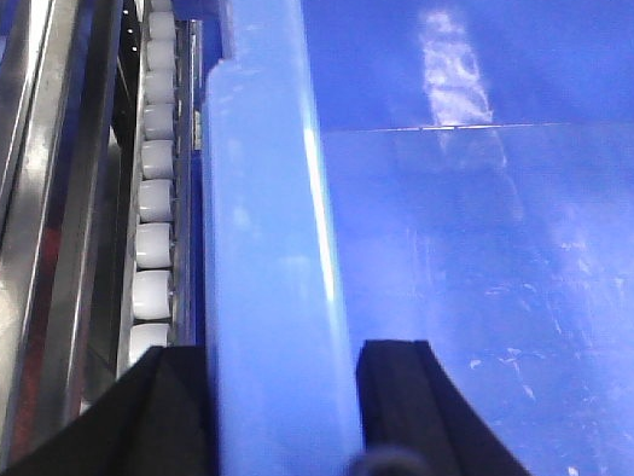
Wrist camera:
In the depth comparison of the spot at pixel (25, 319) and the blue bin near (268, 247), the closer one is the blue bin near (268, 247).
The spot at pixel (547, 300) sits 30 cm from the camera.
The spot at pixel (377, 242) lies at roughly 30 cm from the camera.
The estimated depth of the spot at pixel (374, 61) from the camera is 28 cm.
